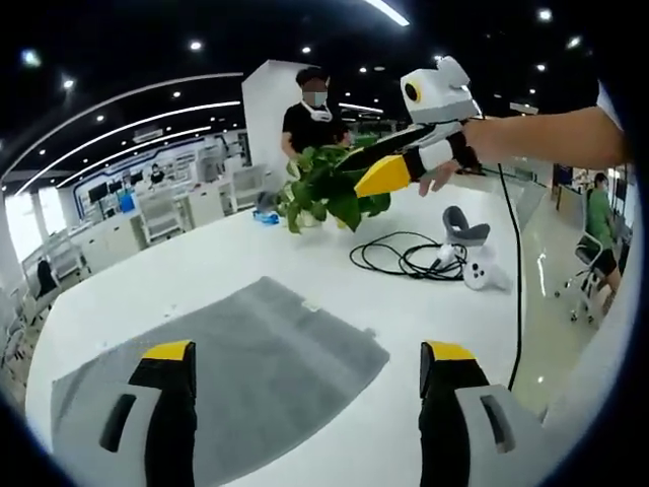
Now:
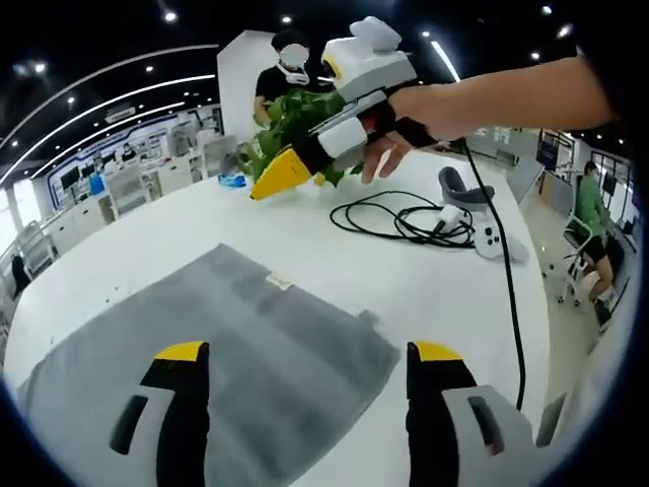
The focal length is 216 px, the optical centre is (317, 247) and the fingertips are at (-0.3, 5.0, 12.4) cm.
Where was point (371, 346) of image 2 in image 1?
[370, 350]
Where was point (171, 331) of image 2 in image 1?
[229, 339]
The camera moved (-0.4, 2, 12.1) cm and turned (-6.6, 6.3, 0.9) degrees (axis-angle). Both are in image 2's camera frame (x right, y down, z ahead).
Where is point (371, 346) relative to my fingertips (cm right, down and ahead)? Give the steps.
Same point in image 1: (370, 350)
Lens distortion: too large to triangulate
Depth ~ 19.9 cm
Right of the camera ~ 5.6 cm
Down from the camera ~ 10.1 cm
Offset = (right, down, depth) - fingertips = (5.6, 10.1, 19.9) - (-0.3, 5.0, 12.4) = (5.9, 5.1, 7.5) cm
Between the fingers? no
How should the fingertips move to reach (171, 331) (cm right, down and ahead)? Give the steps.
Same point in image 1: (229, 339)
Lens distortion: too large to triangulate
Depth ~ 21.1 cm
Right of the camera ~ -18.2 cm
Down from the camera ~ 10.5 cm
Offset = (right, down, depth) - fingertips = (-18.2, 10.5, 21.1) - (-0.3, 5.0, 12.4) = (-17.9, 5.5, 8.7) cm
Between the fingers? no
